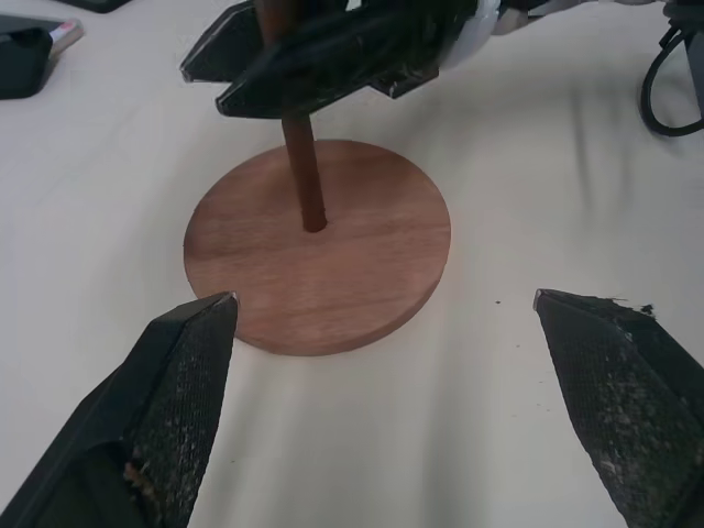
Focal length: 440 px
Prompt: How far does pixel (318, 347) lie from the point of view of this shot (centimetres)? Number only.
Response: 19.6

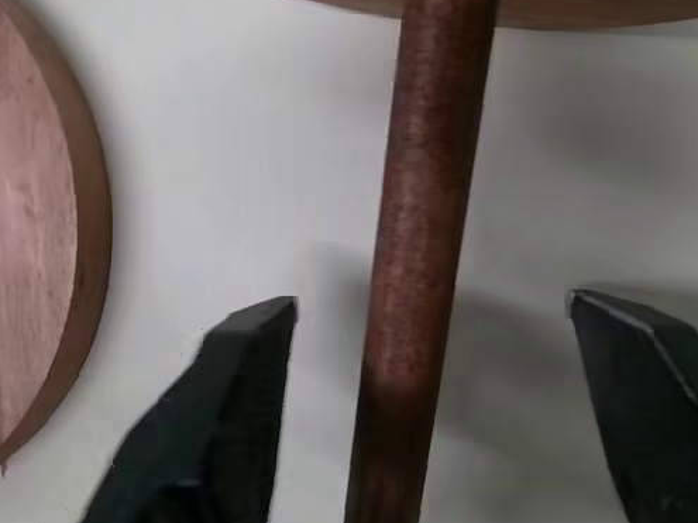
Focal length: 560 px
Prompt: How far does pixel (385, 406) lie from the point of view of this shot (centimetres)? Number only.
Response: 8.1

